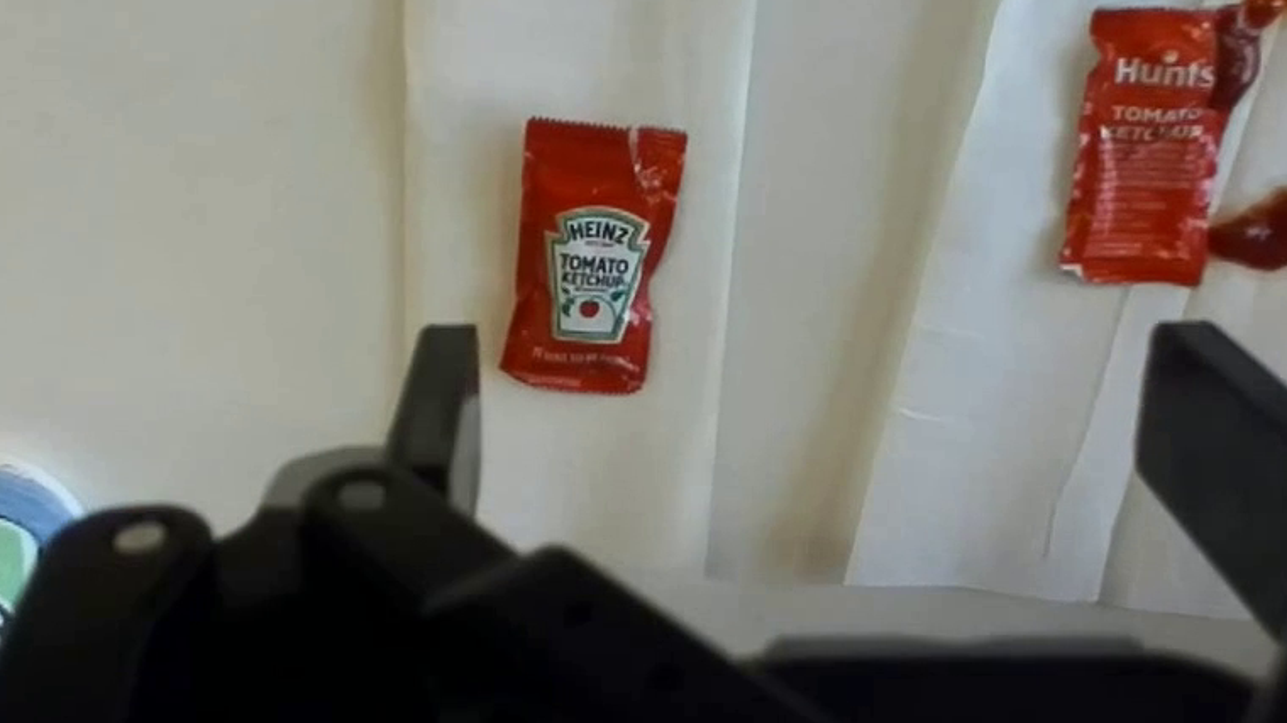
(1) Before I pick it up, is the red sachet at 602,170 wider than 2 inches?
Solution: no
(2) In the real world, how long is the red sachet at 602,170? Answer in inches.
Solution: around 2.7 inches
